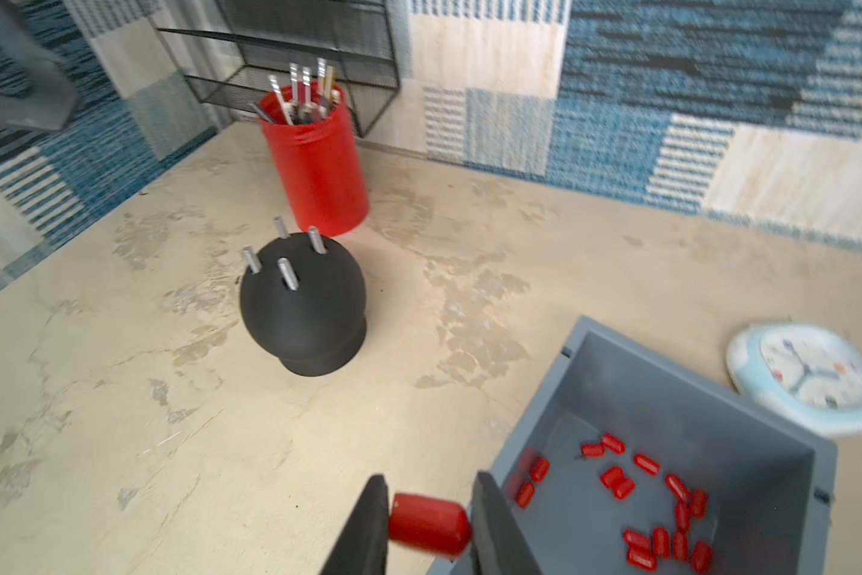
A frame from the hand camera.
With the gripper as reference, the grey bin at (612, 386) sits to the right.
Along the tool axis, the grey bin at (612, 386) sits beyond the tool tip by 18.2 cm.
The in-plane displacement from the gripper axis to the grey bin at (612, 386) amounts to 13.8 cm to the right and 12.6 cm down.
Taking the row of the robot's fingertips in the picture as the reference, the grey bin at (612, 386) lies above it.
